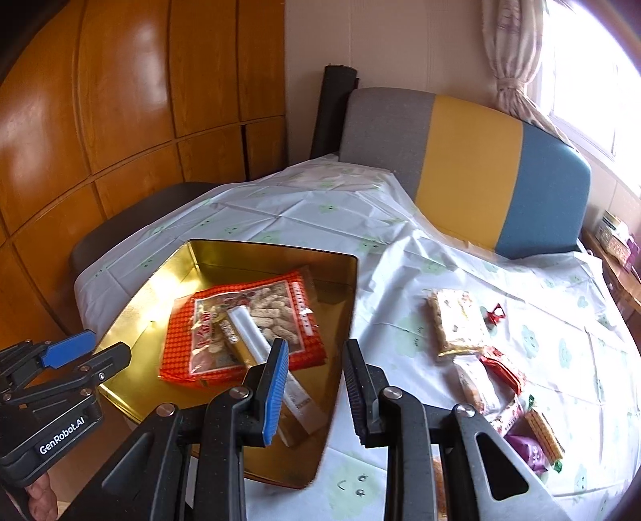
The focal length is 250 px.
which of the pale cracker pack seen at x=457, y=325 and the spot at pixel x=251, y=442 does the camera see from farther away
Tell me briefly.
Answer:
The pale cracker pack seen at x=457, y=325 lies farther out.
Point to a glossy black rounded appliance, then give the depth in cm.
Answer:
I can't tell, because I don't see any glossy black rounded appliance.
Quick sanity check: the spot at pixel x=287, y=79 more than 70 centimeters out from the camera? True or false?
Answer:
true
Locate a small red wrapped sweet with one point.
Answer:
x=495, y=314
